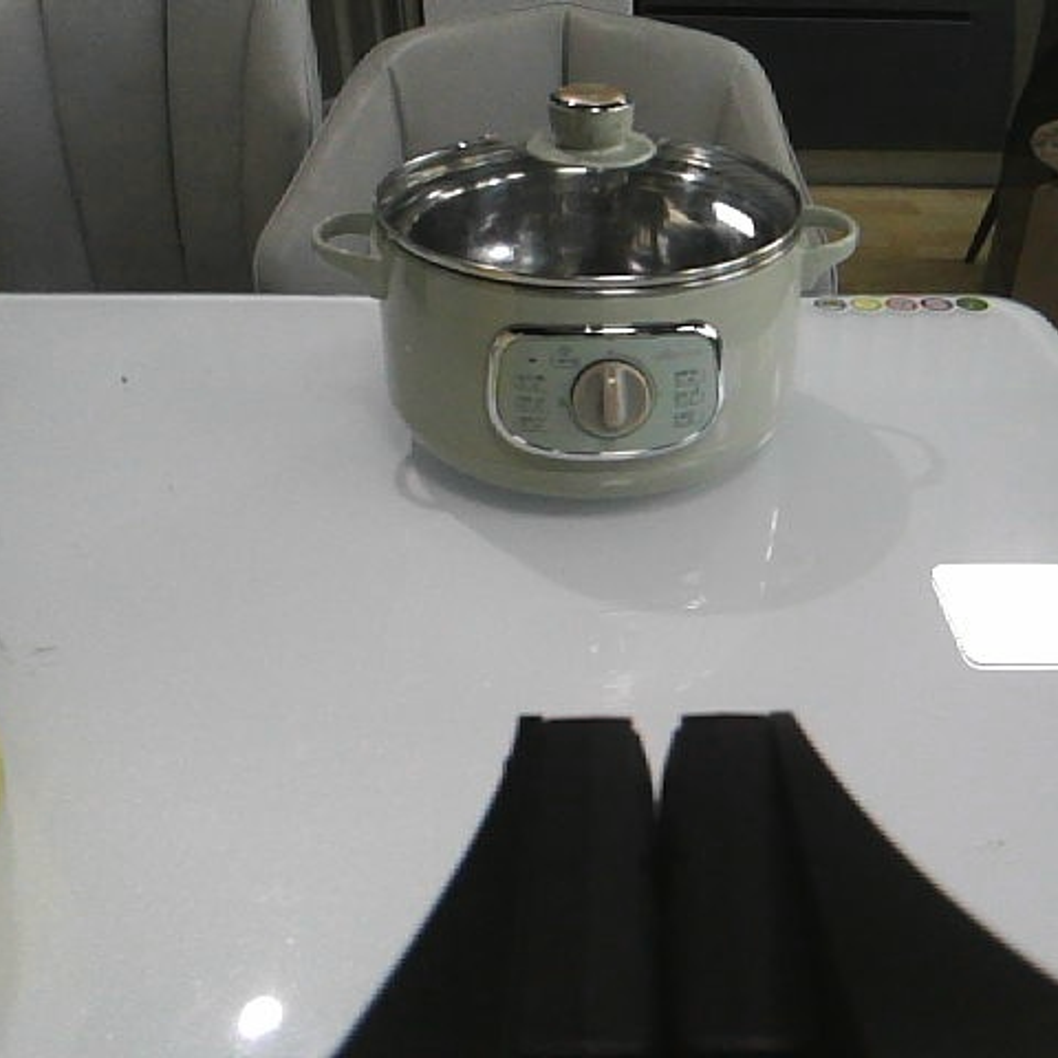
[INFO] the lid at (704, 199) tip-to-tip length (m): 0.236
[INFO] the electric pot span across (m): 0.251
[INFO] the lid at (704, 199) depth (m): 0.589
